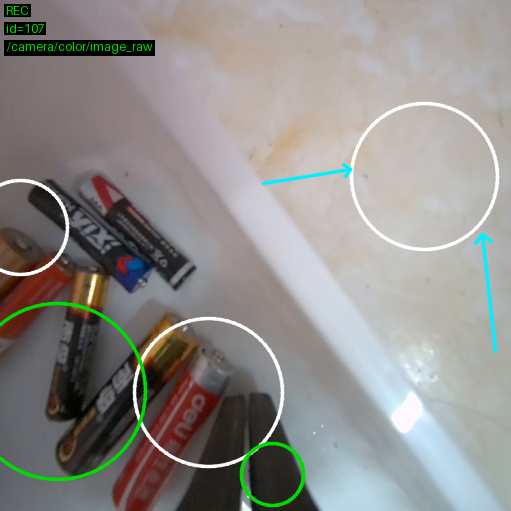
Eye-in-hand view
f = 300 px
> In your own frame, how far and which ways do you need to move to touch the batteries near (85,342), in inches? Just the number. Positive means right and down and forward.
-1.9, -0.8, 0.3
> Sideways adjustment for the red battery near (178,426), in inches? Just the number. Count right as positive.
-0.7
